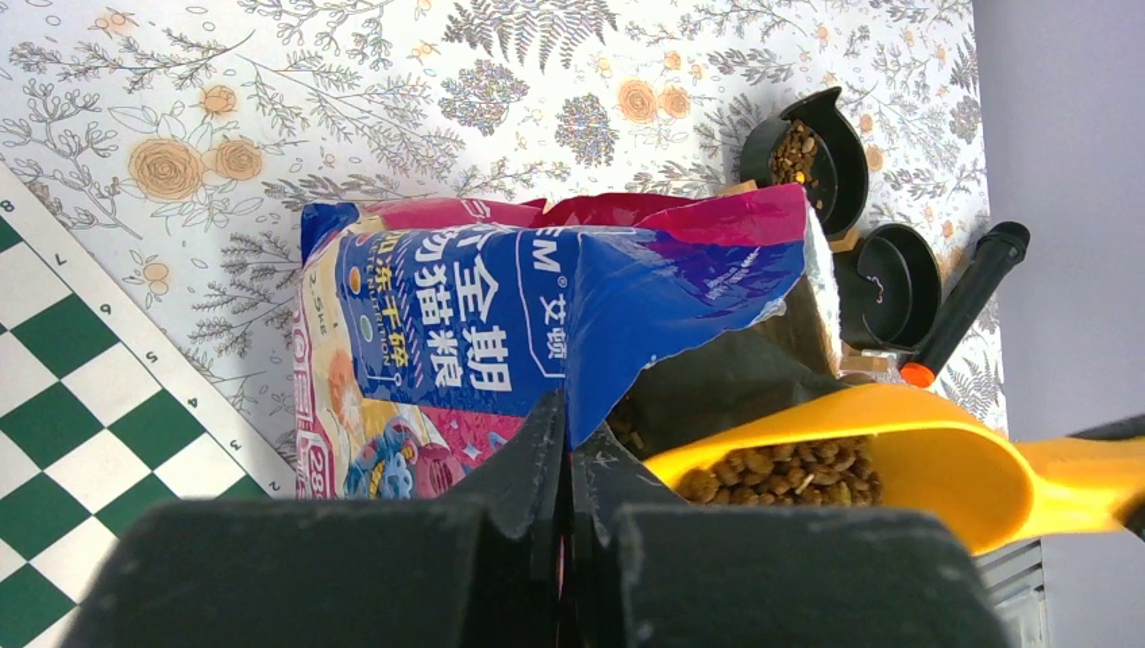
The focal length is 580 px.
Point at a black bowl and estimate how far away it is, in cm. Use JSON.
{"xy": [889, 277], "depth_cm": 60.5}
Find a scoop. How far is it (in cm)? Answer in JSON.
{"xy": [1007, 492], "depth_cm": 16.5}
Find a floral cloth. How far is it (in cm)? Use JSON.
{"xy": [200, 115], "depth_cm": 37.1}
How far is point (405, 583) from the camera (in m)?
0.031
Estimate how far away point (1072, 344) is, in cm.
68.6
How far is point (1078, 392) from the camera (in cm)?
68.7
